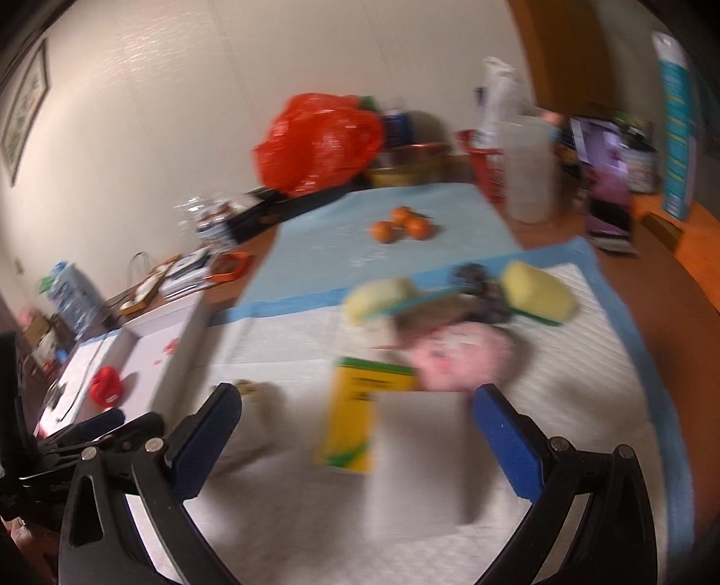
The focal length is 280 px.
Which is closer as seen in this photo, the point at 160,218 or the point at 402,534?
the point at 402,534

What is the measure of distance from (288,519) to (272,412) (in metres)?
0.10

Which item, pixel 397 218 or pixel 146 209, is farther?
pixel 146 209

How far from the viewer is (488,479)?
137mm

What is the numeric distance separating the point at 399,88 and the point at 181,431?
0.79 m

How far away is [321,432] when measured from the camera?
202 millimetres

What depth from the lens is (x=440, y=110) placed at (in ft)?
1.89

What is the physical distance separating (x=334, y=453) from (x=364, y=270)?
0.806ft

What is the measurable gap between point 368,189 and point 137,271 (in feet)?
3.98

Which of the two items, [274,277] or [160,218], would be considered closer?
[274,277]

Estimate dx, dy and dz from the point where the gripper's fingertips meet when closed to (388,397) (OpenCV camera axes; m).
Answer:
(0.017, 0.017, 0.024)

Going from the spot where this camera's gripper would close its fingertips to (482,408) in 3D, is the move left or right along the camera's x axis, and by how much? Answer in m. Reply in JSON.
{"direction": "right", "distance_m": 0.051}

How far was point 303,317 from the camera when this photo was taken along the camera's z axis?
1.053ft

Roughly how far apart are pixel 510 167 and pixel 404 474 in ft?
1.15

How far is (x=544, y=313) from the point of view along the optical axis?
0.19 meters

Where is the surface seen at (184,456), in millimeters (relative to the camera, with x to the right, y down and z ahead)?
(-51, 45, 61)

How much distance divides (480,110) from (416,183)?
1.259 feet

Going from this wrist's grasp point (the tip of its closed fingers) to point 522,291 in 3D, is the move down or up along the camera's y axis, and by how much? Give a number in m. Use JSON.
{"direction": "up", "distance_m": 0.046}

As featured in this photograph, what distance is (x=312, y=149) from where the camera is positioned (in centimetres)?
48.6

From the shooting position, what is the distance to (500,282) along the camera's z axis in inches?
8.76

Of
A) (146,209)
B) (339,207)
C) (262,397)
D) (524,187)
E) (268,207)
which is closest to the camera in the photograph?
(262,397)

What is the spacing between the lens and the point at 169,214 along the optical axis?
0.83 metres

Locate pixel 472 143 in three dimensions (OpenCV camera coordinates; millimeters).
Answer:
(196, -274, 386)

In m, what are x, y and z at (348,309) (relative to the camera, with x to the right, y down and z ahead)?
(-0.008, 0.005, 0.237)

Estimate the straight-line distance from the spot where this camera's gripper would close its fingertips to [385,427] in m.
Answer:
0.04

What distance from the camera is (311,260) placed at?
41.9 cm

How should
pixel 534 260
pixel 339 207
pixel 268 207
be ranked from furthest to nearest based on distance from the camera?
pixel 268 207 > pixel 339 207 > pixel 534 260
